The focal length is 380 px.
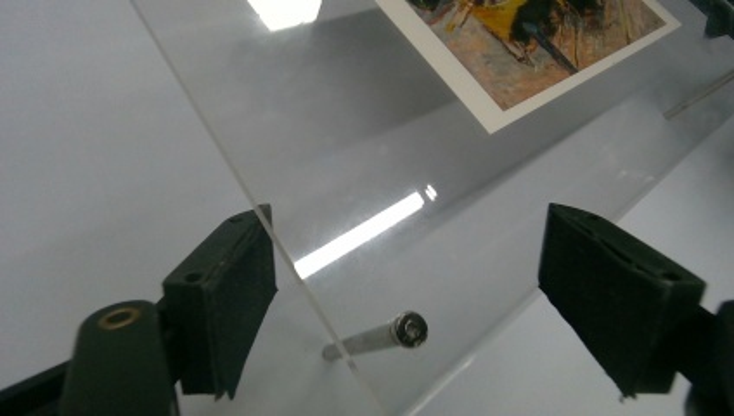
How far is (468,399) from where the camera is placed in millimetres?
148

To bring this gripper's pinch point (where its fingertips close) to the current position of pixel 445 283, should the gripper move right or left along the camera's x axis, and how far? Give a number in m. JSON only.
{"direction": "right", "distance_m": 0.025}

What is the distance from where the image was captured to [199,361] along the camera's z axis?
65 mm

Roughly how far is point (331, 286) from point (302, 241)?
0.073 feet

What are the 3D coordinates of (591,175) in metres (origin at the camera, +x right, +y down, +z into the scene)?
(0.137, -0.020, 0.228)

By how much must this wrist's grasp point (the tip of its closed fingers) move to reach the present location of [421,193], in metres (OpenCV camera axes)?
(0.017, -0.015, 0.072)

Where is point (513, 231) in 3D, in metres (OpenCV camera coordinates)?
(0.074, 0.012, 0.191)

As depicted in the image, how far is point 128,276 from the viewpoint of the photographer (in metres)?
0.132

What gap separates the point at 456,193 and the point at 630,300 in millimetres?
124

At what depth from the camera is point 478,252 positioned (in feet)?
0.589

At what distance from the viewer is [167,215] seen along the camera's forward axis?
14.5cm

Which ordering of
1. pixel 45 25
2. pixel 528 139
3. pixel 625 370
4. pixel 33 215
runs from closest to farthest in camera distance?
1. pixel 625 370
2. pixel 33 215
3. pixel 45 25
4. pixel 528 139

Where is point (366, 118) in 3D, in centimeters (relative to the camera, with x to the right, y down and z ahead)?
(-0.1, -4.6, 19.5)

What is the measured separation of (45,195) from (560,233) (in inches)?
6.67

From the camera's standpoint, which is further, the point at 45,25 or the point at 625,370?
the point at 45,25

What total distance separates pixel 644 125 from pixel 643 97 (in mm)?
32

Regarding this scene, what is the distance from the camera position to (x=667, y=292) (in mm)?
64

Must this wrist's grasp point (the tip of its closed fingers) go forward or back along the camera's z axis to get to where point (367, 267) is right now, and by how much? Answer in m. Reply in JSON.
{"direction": "forward", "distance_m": 0.046}

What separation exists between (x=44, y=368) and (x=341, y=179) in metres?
0.123

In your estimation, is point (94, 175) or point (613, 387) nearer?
point (94, 175)

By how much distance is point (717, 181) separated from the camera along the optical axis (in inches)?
10.50

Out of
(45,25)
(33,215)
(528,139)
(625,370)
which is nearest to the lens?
(625,370)

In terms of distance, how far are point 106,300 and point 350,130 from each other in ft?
0.405

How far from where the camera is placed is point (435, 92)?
0.219 m

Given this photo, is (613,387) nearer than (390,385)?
No

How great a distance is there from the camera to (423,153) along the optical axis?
0.196 metres

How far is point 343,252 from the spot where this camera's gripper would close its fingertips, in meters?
0.051
